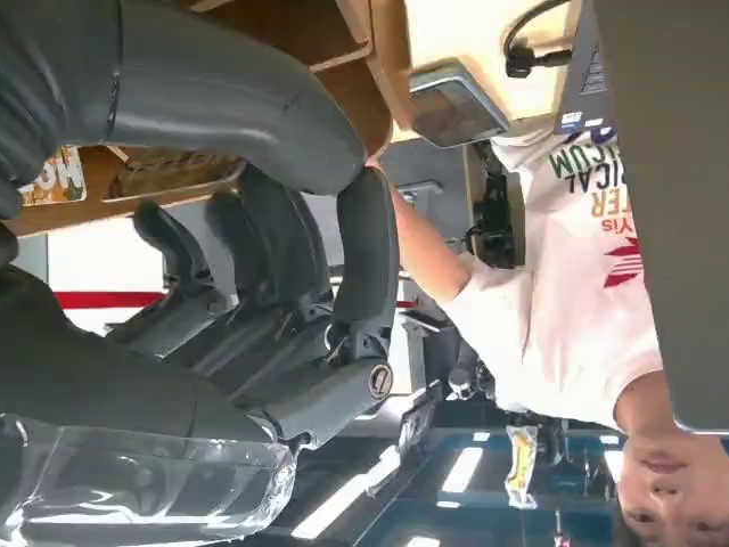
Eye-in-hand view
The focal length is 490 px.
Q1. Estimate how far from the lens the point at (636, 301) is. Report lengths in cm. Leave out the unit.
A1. 64.3

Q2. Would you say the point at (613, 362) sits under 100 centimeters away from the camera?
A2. Yes.

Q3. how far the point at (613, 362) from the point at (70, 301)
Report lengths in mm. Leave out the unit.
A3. 1179

